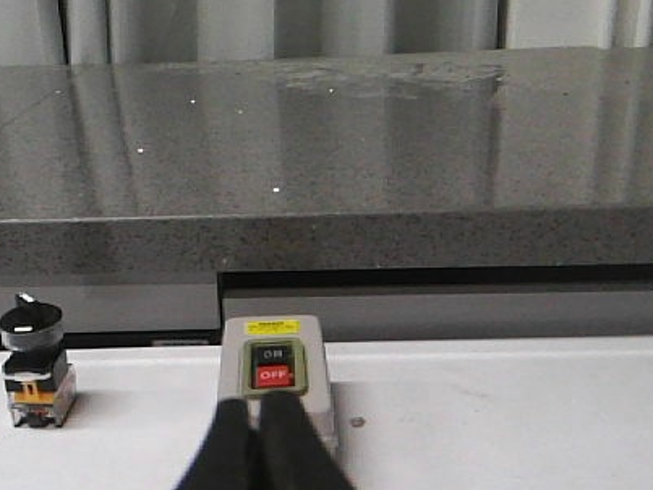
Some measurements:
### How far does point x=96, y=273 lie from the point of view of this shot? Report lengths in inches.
about 20.0 in

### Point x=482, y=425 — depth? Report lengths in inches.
about 18.1 in

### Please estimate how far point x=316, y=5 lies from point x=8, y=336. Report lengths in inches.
about 32.1 in

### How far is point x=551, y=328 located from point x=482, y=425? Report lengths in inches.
about 4.8 in

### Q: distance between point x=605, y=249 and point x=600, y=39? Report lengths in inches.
about 26.5 in

